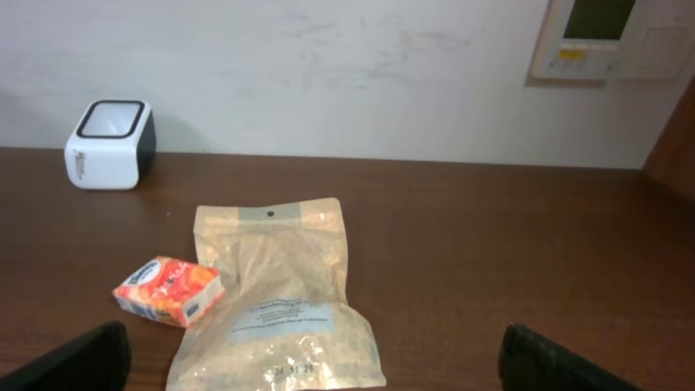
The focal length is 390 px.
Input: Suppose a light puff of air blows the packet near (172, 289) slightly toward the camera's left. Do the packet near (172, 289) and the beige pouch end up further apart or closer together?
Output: Further apart.
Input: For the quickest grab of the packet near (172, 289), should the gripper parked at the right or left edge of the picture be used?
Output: Left.
